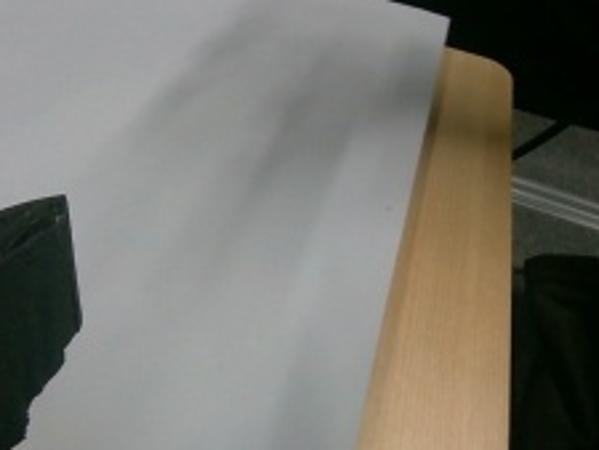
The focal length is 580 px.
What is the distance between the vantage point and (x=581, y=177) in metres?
1.387

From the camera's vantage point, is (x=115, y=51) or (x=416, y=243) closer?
(x=416, y=243)

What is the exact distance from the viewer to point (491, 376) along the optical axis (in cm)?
27.4

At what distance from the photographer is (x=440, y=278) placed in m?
0.310

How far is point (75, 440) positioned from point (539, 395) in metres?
0.218

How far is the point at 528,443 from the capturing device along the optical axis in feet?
0.906

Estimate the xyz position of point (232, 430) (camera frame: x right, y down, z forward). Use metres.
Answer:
(-0.025, 0.076, 0.217)

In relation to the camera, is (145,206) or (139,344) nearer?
(139,344)

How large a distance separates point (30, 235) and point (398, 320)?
0.232 metres

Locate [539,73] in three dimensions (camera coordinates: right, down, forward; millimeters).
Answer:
(504, -320, 1199)

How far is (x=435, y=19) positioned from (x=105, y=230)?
33.8cm

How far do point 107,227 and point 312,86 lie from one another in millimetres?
175

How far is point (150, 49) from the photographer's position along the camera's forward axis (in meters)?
0.384

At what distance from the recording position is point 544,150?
1445 millimetres

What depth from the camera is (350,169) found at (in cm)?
33.1

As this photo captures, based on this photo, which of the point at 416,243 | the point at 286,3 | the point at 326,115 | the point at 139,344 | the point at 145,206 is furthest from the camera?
the point at 286,3

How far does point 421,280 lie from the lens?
307 millimetres

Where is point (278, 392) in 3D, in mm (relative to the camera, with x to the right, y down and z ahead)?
(-8, 66, 230)

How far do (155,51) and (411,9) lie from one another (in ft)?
0.744

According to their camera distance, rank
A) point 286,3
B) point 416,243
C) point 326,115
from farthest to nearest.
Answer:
point 286,3
point 326,115
point 416,243

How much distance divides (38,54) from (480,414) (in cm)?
32.7

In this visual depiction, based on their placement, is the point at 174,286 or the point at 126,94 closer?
the point at 174,286

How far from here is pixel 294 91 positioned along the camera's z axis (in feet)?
1.229
